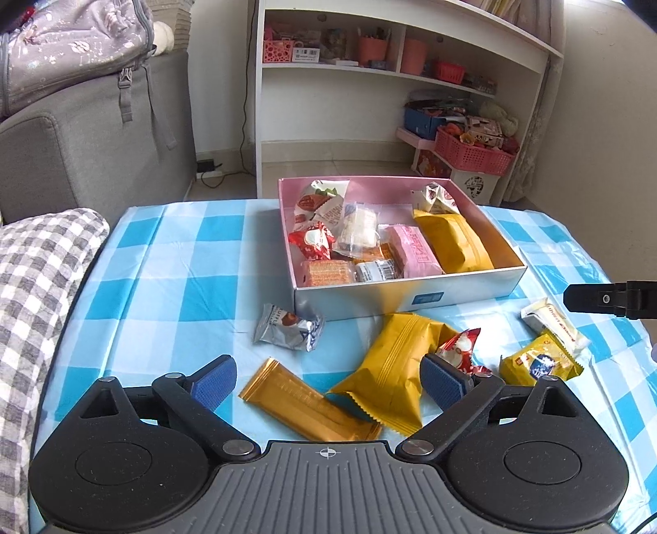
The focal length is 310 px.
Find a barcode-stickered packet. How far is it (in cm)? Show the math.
Position in the image: (375, 271)
Edges: (356, 273), (394, 269)
Size in pixels = √((394 − 356)² + (273 − 269)²) = 38 px
Actual size ≈ 3.9 cm
Depth = focal length × actual size / size in pixels = 310 × 3.9 / 38 = 31.8 cm
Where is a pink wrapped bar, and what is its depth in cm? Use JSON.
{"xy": [414, 251], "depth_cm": 30.5}
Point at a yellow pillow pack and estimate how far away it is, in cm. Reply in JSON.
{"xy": [454, 242], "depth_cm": 30.8}
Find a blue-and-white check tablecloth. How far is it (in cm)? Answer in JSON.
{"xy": [172, 262], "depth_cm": 30.4}
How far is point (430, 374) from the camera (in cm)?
12.0
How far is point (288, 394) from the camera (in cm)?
21.6
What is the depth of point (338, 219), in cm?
34.5
